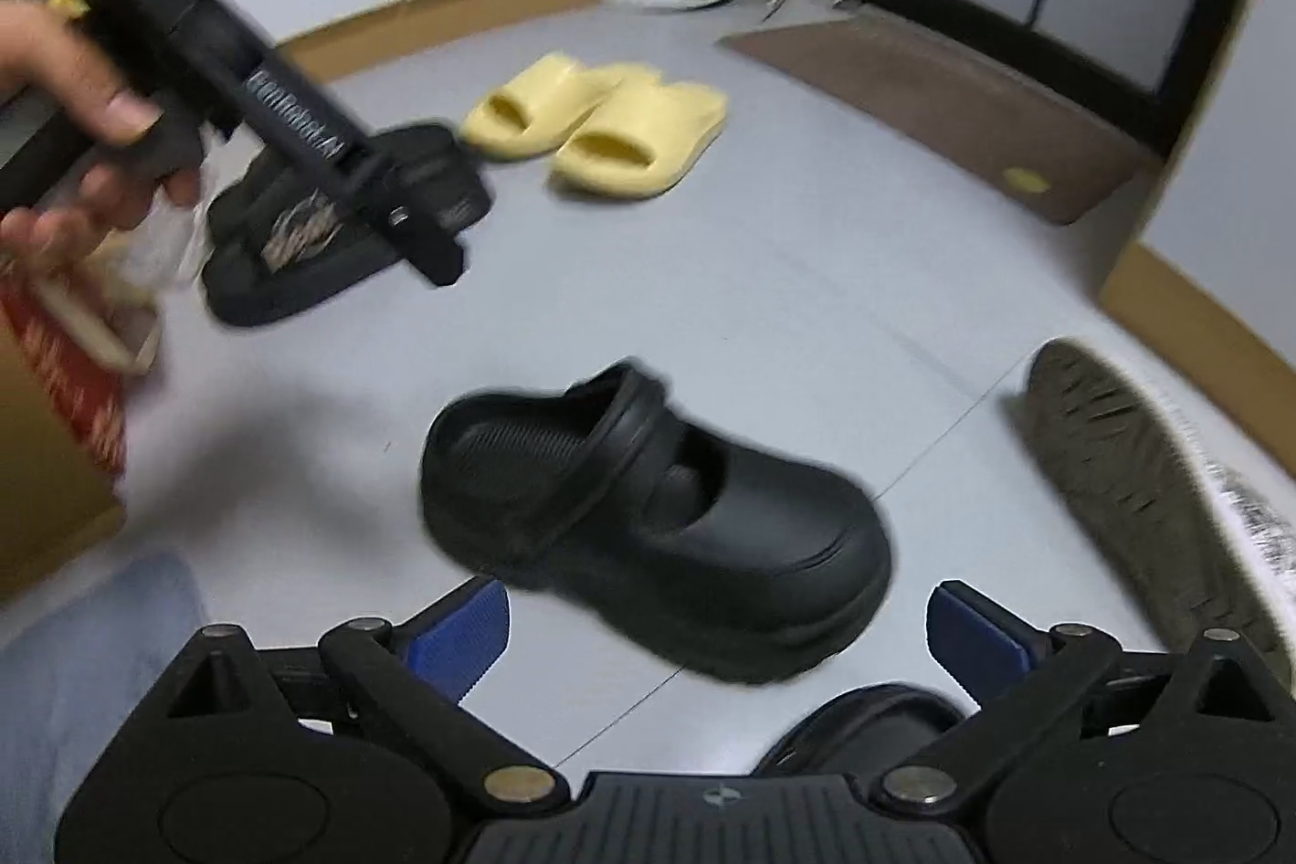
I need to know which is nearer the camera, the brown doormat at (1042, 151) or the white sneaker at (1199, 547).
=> white sneaker
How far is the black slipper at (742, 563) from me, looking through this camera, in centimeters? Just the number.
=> 29.9
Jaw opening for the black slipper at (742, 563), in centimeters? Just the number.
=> 11.1
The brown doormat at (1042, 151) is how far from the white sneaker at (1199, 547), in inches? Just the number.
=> 26.2
